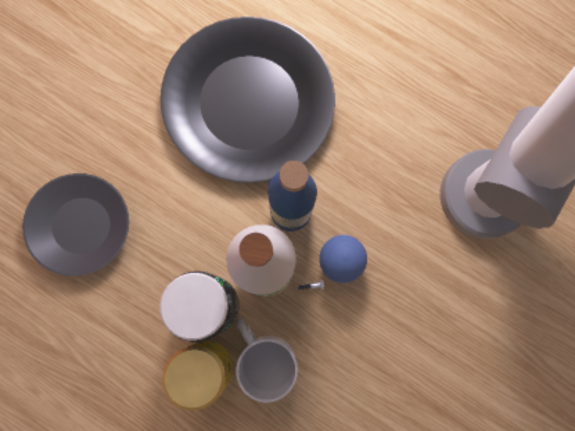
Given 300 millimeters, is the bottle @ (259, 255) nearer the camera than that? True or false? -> false
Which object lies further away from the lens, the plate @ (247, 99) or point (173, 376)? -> the plate @ (247, 99)
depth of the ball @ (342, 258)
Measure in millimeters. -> ~726 millimeters
